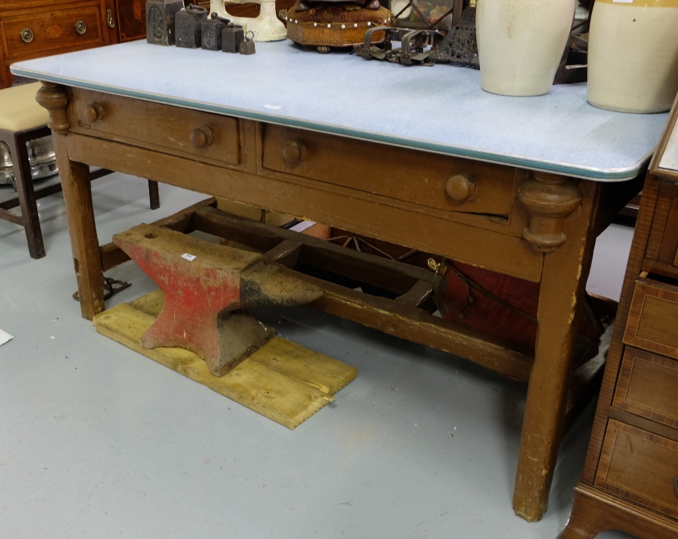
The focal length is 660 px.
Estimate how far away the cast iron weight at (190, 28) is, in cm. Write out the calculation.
Edges: (190, 4), (190, 48)
Physical size ~ 14.0 cm
Apparent size = 48 - 4 = 44 px
Distance from the camera = focal length * physical size / apparent size = 660 * 14.0 / 44 = 210.0 cm
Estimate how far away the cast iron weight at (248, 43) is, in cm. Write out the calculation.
Edges: (248, 32), (248, 55)
Physical size ~ 7.0 cm
Apparent size = 55 - 32 = 23 px
Distance from the camera = focal length * physical size / apparent size = 660 * 7.0 / 23 = 200.9 cm
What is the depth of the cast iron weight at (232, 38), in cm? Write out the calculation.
Edges: (232, 23), (232, 53)
Physical size ~ 9.0 cm
Apparent size = 53 - 23 = 30 px
Distance from the camera = focal length * physical size / apparent size = 660 * 9.0 / 30 = 198.0 cm
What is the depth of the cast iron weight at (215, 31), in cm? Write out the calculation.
Edges: (215, 13), (215, 50)
Physical size ~ 11.8 cm
Apparent size = 50 - 13 = 37 px
Distance from the camera = focal length * physical size / apparent size = 660 * 11.8 / 37 = 210.5 cm
